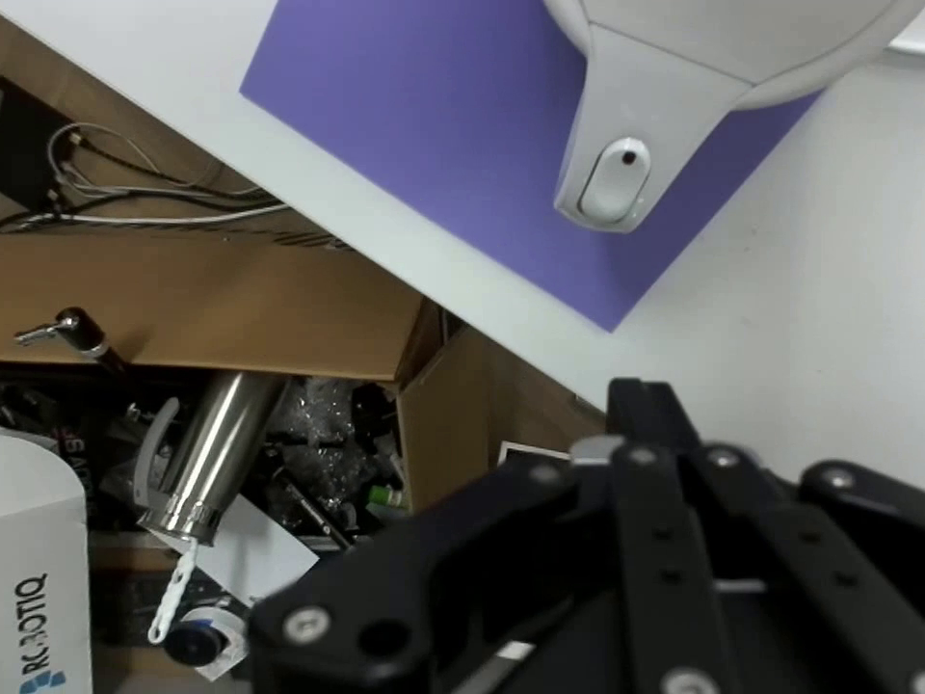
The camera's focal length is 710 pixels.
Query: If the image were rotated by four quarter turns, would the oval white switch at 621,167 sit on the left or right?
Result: Right
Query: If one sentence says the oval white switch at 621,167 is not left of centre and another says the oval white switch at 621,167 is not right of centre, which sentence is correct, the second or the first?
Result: The first
